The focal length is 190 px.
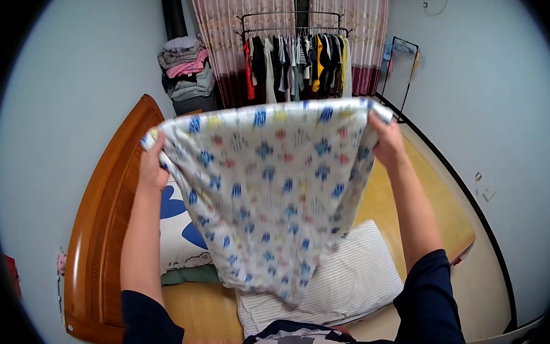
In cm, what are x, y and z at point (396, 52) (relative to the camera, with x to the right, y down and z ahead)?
(174.9, -179.4, 199.0)

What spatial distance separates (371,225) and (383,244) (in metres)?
0.126

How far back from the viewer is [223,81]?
2382mm

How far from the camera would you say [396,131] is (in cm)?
32.5

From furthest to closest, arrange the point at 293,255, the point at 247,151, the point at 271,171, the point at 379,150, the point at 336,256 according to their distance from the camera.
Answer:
1. the point at 336,256
2. the point at 293,255
3. the point at 271,171
4. the point at 247,151
5. the point at 379,150

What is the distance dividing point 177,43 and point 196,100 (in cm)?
72.1

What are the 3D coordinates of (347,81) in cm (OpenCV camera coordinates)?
(83.3, -107.1, 195.0)

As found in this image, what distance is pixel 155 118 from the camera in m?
1.323

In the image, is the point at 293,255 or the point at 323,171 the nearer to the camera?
the point at 323,171

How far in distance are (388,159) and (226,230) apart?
0.464 meters

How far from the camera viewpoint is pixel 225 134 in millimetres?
381

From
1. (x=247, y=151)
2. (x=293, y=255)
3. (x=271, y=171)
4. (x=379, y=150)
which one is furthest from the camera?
(x=293, y=255)

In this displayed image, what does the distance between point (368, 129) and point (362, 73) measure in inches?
120.39

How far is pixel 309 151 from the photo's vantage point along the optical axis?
43.0 centimetres

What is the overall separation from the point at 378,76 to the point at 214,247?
11.201ft

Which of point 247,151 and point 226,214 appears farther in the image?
point 226,214

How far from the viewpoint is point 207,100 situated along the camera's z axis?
2.019 metres

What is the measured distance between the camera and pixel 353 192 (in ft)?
1.770

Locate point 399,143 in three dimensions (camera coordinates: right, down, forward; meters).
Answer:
(0.239, -0.058, 0.311)

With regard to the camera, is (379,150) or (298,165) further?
(298,165)

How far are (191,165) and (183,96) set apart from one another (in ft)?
6.183

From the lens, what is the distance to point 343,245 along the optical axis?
0.783 meters

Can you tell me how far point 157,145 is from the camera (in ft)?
1.084
